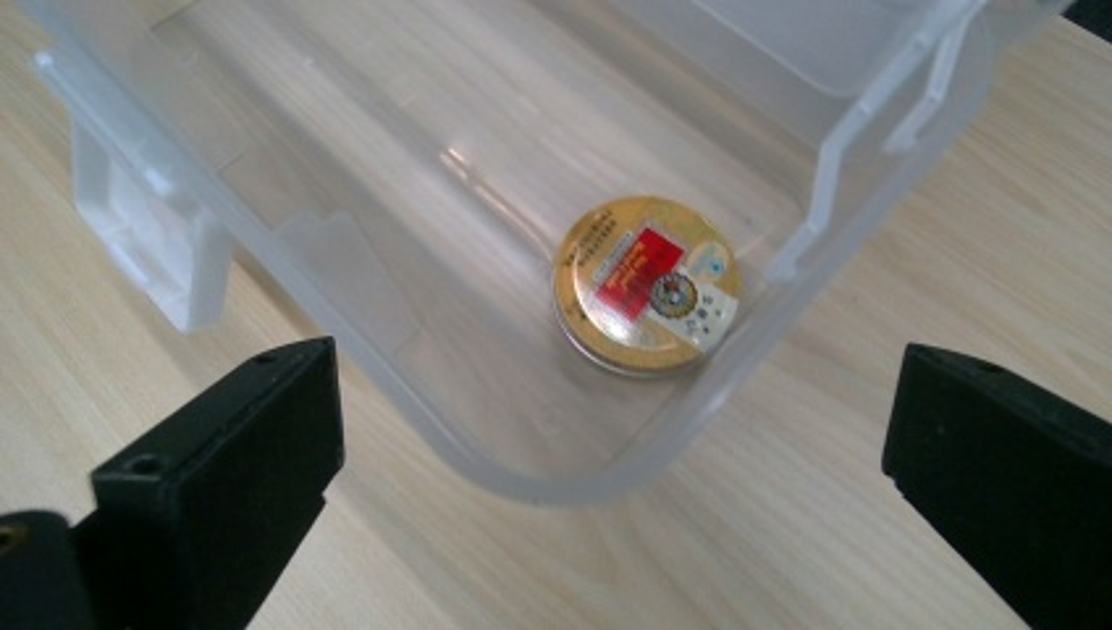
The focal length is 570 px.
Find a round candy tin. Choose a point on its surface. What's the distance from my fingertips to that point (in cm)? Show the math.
Where the fingertips would meet: at (599, 358), depth ≈ 11.2 cm
Round candy tin: at (646, 282), depth ≈ 21.4 cm
Ahead = object depth − fingertip depth = 21.4 − 11.2 = 10.2 cm
Right of the fingertips ≈ 2.6 cm
Down from the fingertips ≈ -2.1 cm
Straight-line distance = √(ahead² + right² + down²) = √(10.2² + 2.6² + (-2.1)²) = 10.7 cm
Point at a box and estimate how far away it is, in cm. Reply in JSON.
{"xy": [386, 137], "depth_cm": 26.3}
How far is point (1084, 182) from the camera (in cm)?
26.6
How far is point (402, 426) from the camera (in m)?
0.220
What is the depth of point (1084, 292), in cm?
24.8
